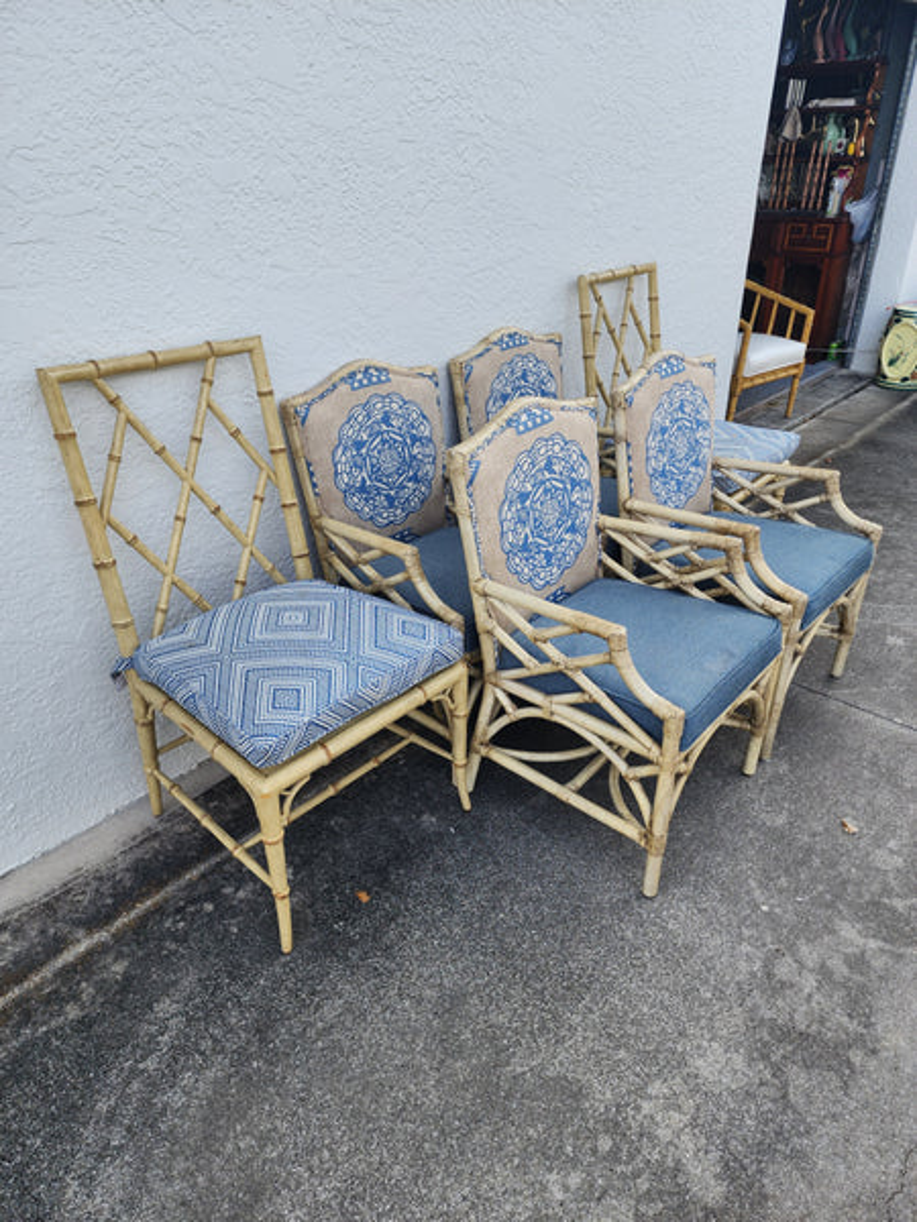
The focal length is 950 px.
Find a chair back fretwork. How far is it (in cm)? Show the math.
Position in the image: (182, 473)
Edge pixels: (141, 355), (210, 603)
Apparent size = sqrt((210 - 141)**2 + (603 - 355)**2) = 257 px
Real size ~ 44.2 cm
Depth = focal length * real size / apparent size = 950 * 44.2 / 257 = 163.4 cm
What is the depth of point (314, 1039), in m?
1.405
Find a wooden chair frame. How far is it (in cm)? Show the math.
Position in the image: (149, 697)
Edge pixels: (119, 361), (290, 948)
Apparent size = sqrt((290 - 119)**2 + (948 - 361)**2) = 611 px
Real size ~ 99.7 cm
Depth = focal length * real size / apparent size = 950 * 99.7 / 611 = 155.0 cm
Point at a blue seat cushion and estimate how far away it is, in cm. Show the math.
Position in the image: (294, 662)
Edge pixels: (119, 667), (461, 642)
Apparent size = sqrt((461 - 119)**2 + (667 - 642)**2) = 343 px
Real size ~ 54.3 cm
Depth = focal length * real size / apparent size = 950 * 54.3 / 343 = 150.4 cm
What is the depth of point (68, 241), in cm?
143.7
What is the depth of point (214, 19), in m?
1.492
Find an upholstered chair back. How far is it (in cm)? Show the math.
Position in the image: (532, 495)
Edge pixels: (530, 593), (532, 398)
Apparent size = sqrt((532 - 530)**2 + (593 - 398)**2) = 195 px
Real size ~ 35.1 cm
Depth = focal length * real size / apparent size = 950 * 35.1 / 195 = 171.0 cm
